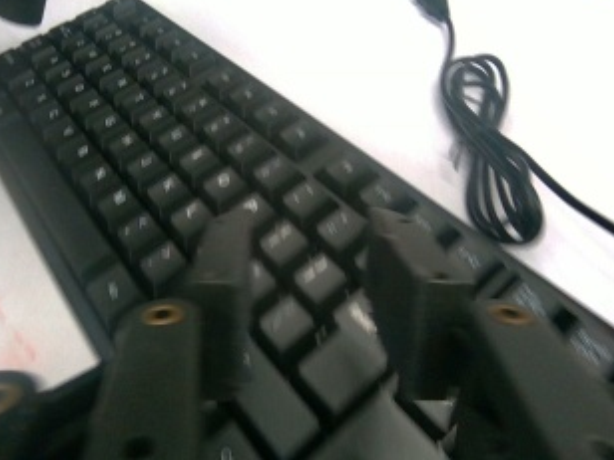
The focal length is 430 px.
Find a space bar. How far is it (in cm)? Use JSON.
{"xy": [78, 237], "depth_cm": 17.1}
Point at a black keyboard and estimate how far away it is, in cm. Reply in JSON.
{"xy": [142, 140], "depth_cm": 19.8}
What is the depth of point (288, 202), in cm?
16.4
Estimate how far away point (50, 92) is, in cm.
23.3
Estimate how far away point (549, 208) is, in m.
0.179
